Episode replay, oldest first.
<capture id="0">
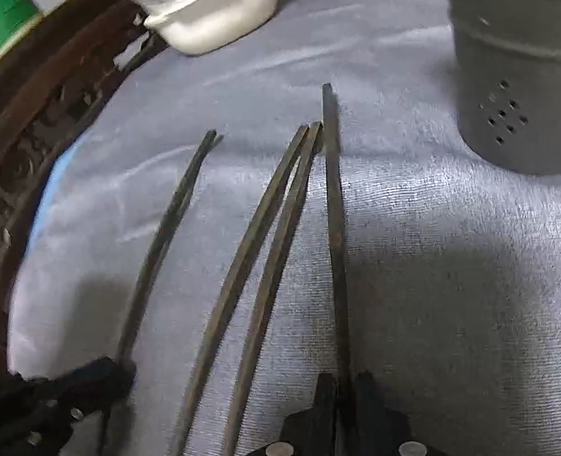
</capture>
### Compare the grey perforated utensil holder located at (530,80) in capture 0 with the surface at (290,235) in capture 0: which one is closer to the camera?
the grey perforated utensil holder located at (530,80) in capture 0

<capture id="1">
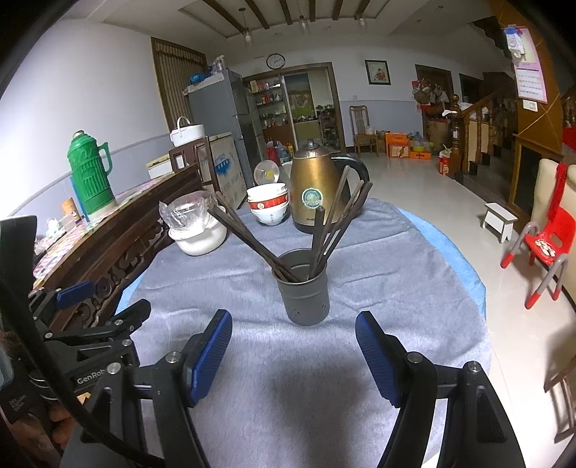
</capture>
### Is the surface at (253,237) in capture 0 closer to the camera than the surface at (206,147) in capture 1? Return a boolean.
true

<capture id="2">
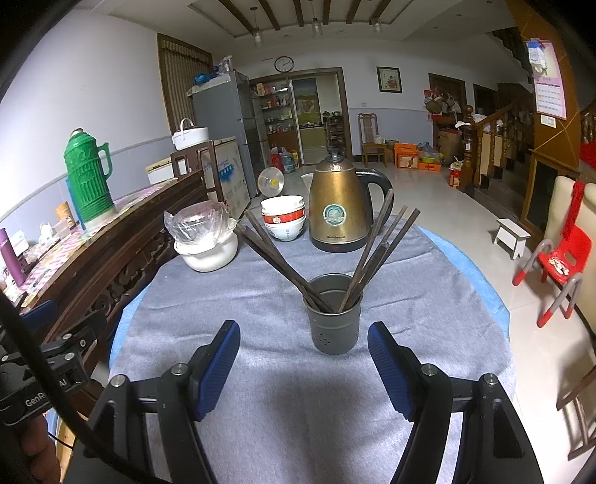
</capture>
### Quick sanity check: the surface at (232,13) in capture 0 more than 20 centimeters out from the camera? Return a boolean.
true

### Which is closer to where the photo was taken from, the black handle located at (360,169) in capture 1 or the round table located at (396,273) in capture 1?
the round table

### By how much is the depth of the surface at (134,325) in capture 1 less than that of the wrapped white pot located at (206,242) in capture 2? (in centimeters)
36.9 centimeters

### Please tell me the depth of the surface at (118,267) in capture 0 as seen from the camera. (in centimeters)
22.5 centimeters

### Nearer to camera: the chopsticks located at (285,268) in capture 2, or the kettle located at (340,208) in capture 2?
the chopsticks

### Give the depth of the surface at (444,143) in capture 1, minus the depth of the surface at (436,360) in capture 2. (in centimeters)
304.7 centimeters

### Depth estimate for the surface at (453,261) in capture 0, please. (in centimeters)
13.0 centimeters

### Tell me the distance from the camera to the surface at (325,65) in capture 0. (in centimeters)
26.1 centimeters

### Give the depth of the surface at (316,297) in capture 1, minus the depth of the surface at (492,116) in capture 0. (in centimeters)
18.6 centimeters

